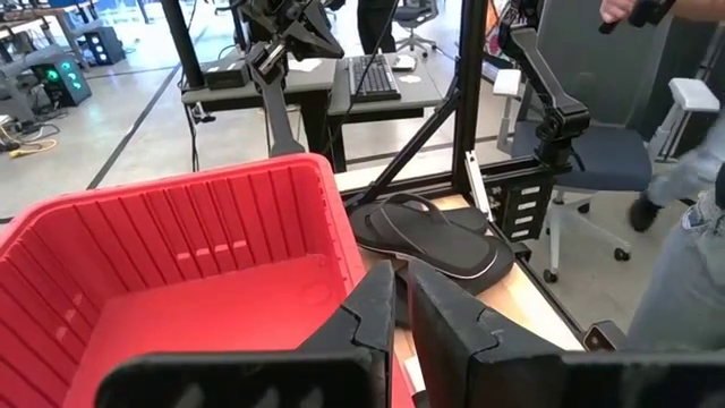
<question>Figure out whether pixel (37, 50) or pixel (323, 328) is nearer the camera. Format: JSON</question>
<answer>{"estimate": "pixel (323, 328)"}</answer>
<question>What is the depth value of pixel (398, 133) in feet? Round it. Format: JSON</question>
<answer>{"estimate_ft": 10}</answer>
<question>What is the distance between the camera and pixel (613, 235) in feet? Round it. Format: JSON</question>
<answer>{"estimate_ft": 6}</answer>
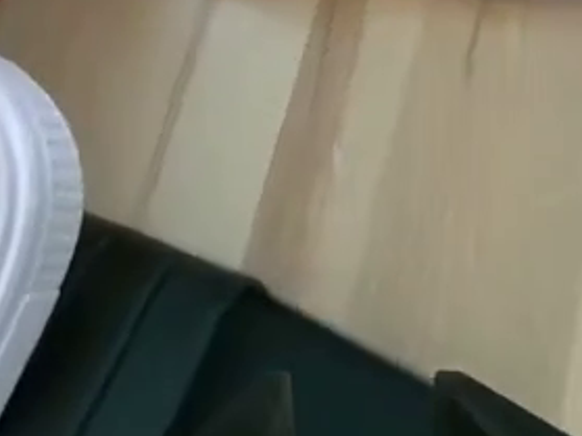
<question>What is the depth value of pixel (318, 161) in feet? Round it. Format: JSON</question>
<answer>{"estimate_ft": 1}</answer>
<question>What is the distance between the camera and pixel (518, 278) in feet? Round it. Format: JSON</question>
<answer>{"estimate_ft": 1}</answer>
